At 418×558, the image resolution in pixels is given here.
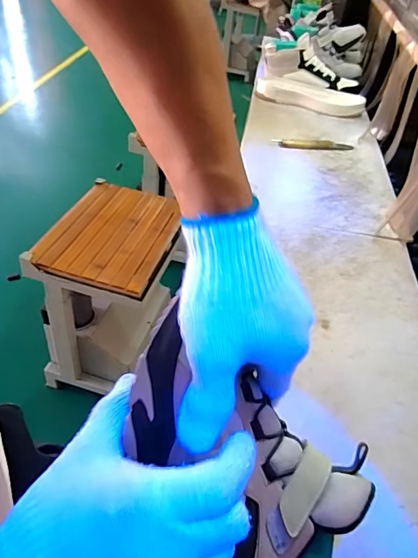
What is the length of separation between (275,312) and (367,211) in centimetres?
55.5

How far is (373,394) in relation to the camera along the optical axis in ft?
1.590

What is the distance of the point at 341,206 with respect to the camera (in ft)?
2.516

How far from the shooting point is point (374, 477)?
41.6 cm

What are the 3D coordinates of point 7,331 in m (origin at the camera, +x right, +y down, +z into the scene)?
(-0.961, 0.244, 2.107)

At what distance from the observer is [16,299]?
219.7cm

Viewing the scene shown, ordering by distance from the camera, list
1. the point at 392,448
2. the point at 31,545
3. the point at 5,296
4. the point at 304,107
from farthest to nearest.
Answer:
the point at 5,296
the point at 304,107
the point at 392,448
the point at 31,545

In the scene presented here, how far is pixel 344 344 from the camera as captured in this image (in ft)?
1.752

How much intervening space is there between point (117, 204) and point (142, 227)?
0.452 ft

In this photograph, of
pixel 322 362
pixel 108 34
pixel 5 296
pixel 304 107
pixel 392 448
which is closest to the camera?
pixel 108 34

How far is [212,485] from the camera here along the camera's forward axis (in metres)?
0.236

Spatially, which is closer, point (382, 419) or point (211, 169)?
point (211, 169)

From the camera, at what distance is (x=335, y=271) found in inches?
25.09

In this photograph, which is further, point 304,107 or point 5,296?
point 5,296

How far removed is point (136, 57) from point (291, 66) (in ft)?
3.287

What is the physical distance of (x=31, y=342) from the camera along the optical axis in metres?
2.060

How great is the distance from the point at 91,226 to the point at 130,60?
87.2 centimetres

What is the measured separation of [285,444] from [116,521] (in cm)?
13.8

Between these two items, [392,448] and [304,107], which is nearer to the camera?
[392,448]

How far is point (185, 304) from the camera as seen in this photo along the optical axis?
10.76 inches

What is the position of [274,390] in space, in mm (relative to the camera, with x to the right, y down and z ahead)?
(50, 83, 326)

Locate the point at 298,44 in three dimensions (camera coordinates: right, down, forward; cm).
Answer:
(23.8, -62.1, 111.5)

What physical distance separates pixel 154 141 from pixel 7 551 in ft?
0.804
